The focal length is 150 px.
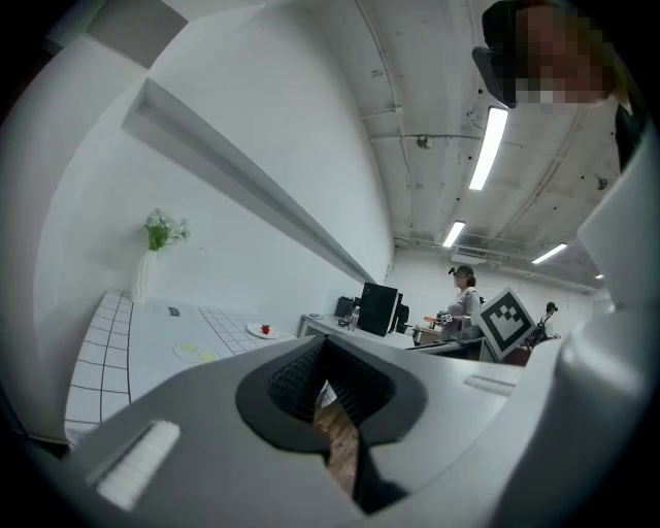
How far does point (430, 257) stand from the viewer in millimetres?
4021

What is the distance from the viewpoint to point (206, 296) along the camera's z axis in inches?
22.65

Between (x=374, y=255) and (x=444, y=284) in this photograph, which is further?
(x=444, y=284)

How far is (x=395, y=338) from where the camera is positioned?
1338 millimetres

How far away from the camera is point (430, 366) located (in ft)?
0.201

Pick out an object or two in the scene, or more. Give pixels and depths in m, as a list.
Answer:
- strawberry (265, 328): 0.611 m

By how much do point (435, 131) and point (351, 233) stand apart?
1.702 meters

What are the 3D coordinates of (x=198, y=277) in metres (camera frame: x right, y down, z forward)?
(-0.542, 0.070, 0.534)

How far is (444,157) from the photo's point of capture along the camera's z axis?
1.636 meters

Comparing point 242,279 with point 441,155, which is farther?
point 441,155

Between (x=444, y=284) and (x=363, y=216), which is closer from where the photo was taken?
(x=363, y=216)

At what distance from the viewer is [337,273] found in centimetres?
159.3

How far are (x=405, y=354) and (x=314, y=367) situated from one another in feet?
0.187

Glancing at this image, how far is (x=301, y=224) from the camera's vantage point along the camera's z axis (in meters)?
0.998

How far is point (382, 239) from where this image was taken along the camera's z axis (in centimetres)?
247.3

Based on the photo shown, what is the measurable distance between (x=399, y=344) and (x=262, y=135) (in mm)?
1656

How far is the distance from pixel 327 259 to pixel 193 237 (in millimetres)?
1015

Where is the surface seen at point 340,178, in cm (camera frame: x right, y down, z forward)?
(9.4, -65.6, 115.2)
